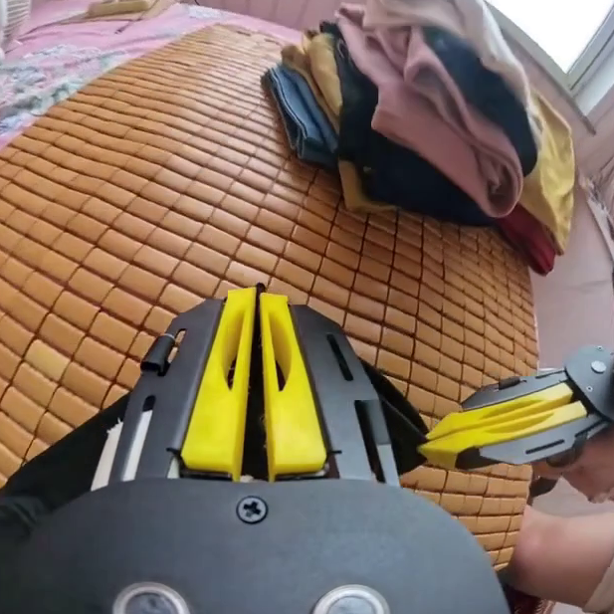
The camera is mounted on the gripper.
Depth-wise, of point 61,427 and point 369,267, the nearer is point 61,427.
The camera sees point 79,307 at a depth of 18.9 cm.
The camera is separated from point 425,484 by 25.3 cm.
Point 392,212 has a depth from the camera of 38.0 cm.
